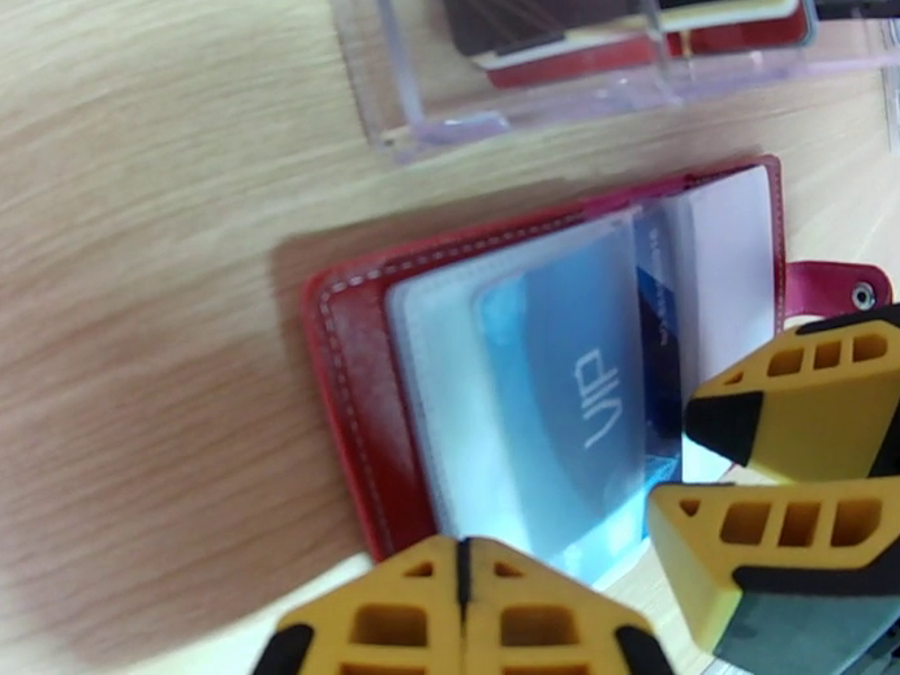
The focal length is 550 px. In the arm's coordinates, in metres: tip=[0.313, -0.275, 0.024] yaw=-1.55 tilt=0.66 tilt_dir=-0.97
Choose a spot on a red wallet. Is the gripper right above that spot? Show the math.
Red wallet: at (348, 405)
Where the gripper would land: (449, 539)
Gap right in the picture ≈ -0.017 m
Gap up in the picture ≈ 0.029 m
Picture right, in the arm's axes = (cos(yaw), sin(yaw)) = (cos(-1.55), sin(-1.55)) = (0.021, -1.000)
Picture up, in the arm's axes = (-sin(yaw), cos(yaw)) = (1.000, 0.021)
Move = gap right × picture right + gap up × picture up = -0.017 × (0.021, -1.000) + 0.029 × (1.000, 0.021) = (0.029, 0.018) m
Target = tip + move = (0.313, -0.275) + (0.029, 0.018) = (0.342, -0.257) m
Distance to move = √(0.029² + 0.018²) = 0.034 m
Lined up (within 0.02 m)? 0.034 ≥ 0.02, so no
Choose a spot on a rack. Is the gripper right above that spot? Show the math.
Rack: at (374, 41)
Where the gripper would land: (449, 539)
Gap right in the picture ≈ -0.012 m
Gap up in the picture ≈ 0.089 m
Picture right, in the arm's axes = (cos(yaw), sin(yaw)) = (cos(-1.55), sin(-1.55)) = (0.021, -1.000)
Picture up, in the arm's axes = (-sin(yaw), cos(yaw)) = (1.000, 0.021)
Move = gap right × picture right + gap up × picture up = -0.012 × (0.021, -1.000) + 0.089 × (1.000, 0.021) = (0.089, 0.014) m
Target = tip + move = (0.313, -0.275) + (0.089, 0.014) = (0.402, -0.261) m
Distance to move = √(0.089² + 0.014²) = 0.090 m
Lined up (within 0.02 m)? 0.090 ≥ 0.02, so no
